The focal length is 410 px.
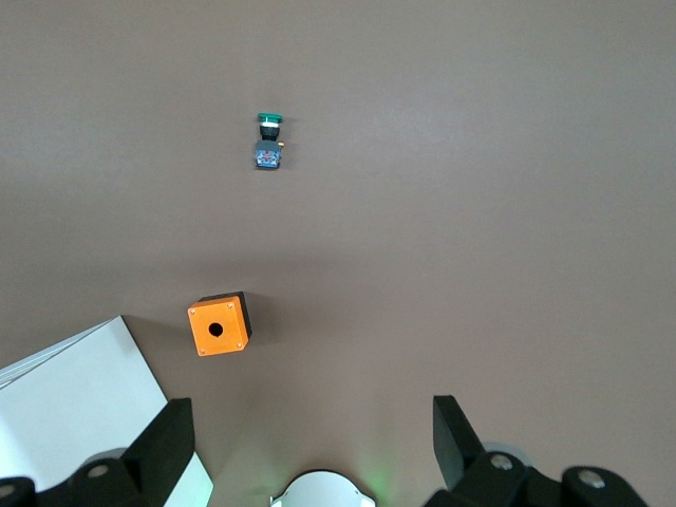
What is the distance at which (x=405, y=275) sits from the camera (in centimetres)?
66.4

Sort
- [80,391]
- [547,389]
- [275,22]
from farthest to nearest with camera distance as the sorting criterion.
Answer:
1. [547,389]
2. [275,22]
3. [80,391]

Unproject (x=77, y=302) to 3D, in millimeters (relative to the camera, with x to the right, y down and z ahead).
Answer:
(-438, 79, 676)

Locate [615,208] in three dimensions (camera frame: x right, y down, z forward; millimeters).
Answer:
(435, -74, 641)

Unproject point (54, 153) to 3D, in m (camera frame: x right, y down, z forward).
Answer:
(-0.448, -0.159, 0.634)

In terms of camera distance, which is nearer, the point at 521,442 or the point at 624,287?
the point at 624,287

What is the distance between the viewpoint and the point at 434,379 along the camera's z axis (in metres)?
0.696

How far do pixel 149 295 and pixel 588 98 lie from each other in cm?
75.7

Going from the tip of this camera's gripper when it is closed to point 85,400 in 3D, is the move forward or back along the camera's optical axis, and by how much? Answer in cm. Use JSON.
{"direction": "forward", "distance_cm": 35.8}

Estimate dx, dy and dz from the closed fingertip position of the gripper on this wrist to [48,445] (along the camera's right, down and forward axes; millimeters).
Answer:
(-311, 150, 283)

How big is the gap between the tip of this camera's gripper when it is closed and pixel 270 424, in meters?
0.610

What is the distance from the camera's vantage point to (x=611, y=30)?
59.4 cm

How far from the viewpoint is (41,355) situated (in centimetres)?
61.7

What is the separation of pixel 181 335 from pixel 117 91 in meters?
0.397

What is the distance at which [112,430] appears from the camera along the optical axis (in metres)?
0.544

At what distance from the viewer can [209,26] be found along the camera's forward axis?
0.599 meters

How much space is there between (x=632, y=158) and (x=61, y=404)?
34.02 inches

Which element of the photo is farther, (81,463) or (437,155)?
(437,155)

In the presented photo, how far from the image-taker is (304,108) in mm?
619

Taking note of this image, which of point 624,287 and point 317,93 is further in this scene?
point 624,287

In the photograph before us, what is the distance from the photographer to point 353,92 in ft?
2.013

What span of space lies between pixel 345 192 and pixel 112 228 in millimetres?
380

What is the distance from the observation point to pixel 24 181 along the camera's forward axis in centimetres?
64.1

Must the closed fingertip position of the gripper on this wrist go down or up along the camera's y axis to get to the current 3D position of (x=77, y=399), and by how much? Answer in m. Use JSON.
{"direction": "down", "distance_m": 0.123}

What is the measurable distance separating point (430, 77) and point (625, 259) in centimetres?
42.8

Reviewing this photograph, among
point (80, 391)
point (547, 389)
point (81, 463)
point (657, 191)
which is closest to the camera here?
point (81, 463)

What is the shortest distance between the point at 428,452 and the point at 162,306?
52.6 cm
